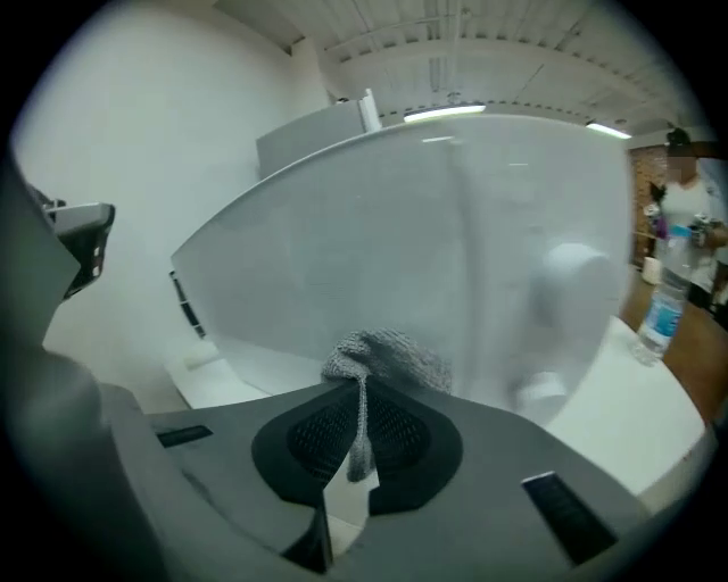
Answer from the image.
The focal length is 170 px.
distance camera to the point at column 339, row 130: 595 mm.
the point at column 236, row 155 depth value: 638 mm.
estimated 3D distance, the point at column 238, row 183 to the point at column 339, row 130: 568 mm.
the point at column 215, row 196-to-point at column 238, row 183 depth gap: 99 mm.
the point at column 308, row 148 range from camera: 648 mm.
